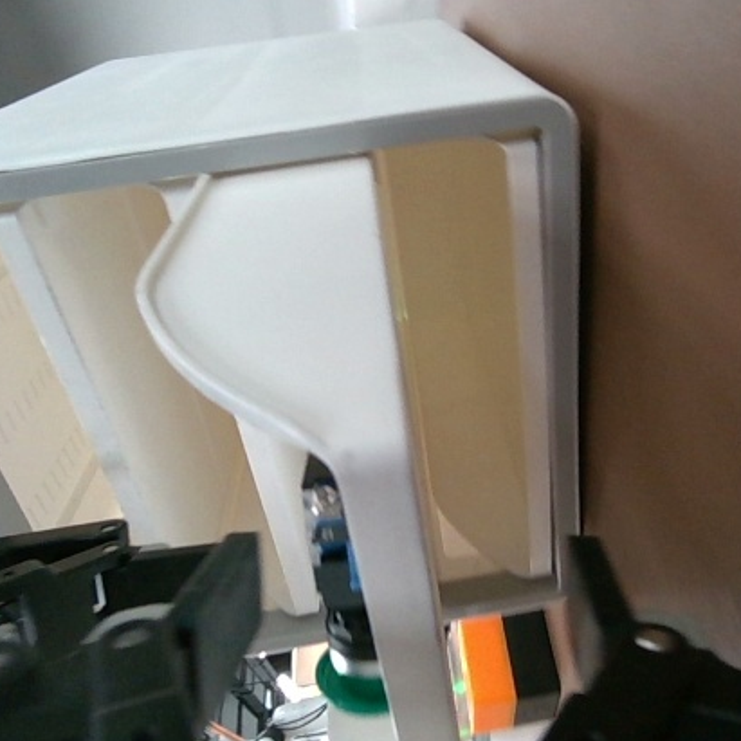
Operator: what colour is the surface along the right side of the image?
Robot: It's brown.
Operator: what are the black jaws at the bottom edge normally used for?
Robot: They're gripper fingers, used for grasping and holding objects.
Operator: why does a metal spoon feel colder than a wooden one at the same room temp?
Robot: Metal conducts heat away from your hand faster than wood does.
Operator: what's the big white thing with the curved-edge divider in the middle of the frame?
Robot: It looks like a white plastic organizer or bin with compartments.
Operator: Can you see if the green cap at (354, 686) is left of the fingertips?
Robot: yes
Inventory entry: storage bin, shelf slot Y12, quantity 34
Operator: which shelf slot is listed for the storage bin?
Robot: Slot Y12
